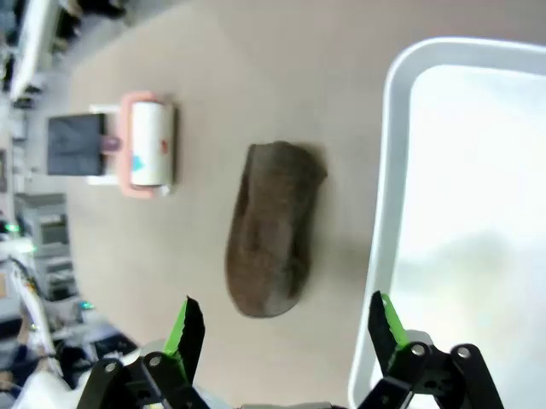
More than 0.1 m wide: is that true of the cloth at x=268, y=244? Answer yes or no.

no

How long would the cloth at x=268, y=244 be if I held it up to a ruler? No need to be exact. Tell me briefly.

0.16 m or so.

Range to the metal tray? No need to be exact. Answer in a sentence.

The camera is 0.22 m from the metal tray.

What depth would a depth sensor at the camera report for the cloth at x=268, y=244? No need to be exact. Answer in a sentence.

The cloth at x=268, y=244 sits about 0.27 m away.

